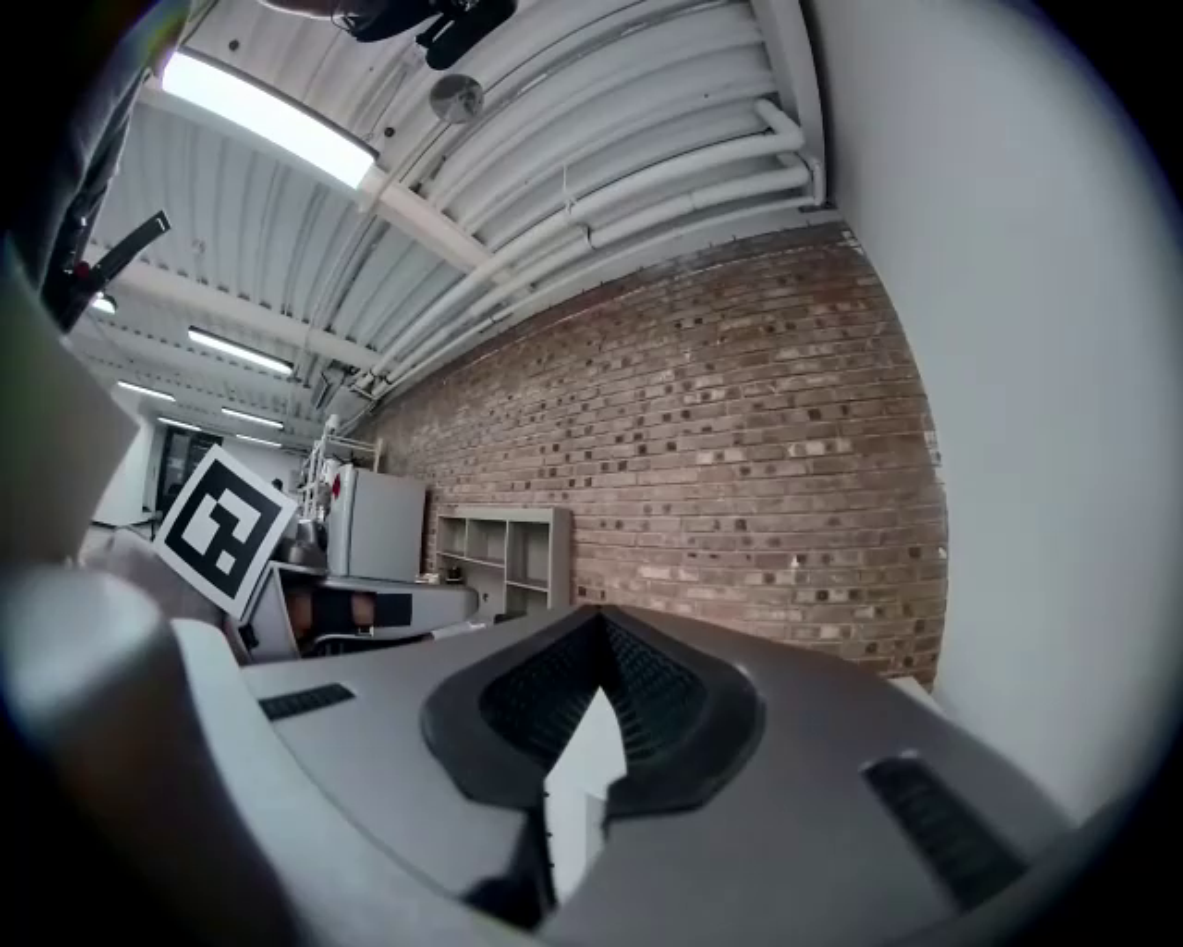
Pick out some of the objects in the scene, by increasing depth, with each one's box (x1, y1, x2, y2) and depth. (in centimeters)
gray shelf unit: [436, 507, 571, 618], 116.9 cm
white refrigerator: [325, 464, 425, 583], 139.8 cm

